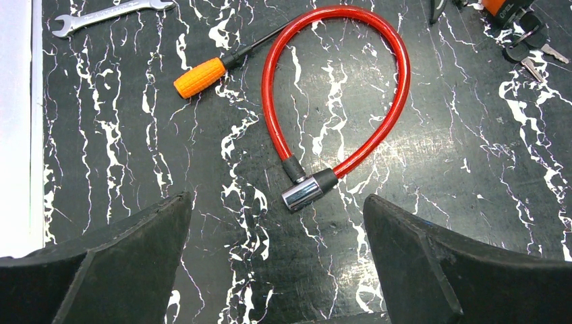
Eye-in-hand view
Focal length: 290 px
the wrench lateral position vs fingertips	28.6 cm to the left.
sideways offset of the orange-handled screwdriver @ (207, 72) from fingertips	8.4 cm to the left.
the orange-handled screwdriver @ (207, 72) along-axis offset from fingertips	22.1 cm.
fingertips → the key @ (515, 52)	34.5 cm.
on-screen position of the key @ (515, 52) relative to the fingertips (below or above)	Above.
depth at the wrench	40.3 cm.
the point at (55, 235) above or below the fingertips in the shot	Below.
